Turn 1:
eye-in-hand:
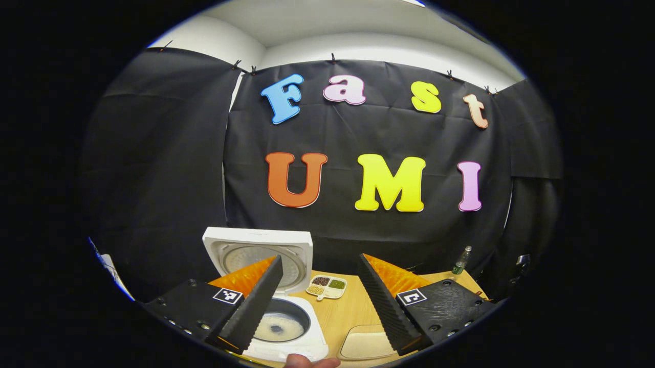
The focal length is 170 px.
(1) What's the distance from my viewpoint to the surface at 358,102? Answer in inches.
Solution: The depth is 28.0 inches.
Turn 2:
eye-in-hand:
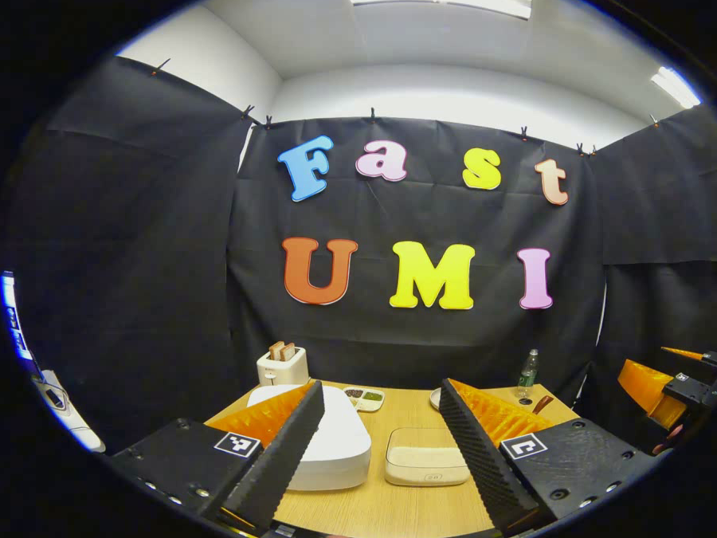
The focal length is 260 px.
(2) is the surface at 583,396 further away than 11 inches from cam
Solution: yes
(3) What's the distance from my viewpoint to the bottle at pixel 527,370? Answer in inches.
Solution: Approximately 26.2 inches.
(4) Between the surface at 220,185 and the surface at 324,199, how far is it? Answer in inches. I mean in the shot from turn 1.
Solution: Best guess: 22.3 inches.
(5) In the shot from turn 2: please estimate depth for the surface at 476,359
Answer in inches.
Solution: The depth is 35.2 inches.
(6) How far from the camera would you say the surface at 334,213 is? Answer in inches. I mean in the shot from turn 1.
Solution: It's 30.3 inches away.
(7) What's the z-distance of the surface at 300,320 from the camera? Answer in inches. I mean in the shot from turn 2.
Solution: 40.1 inches or so.
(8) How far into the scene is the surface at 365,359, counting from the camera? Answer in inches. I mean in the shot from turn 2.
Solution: Depth: 38.3 inches.
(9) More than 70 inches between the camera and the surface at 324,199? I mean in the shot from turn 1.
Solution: no
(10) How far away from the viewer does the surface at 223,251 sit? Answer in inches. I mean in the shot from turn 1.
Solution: Estimated at 10.3 inches.
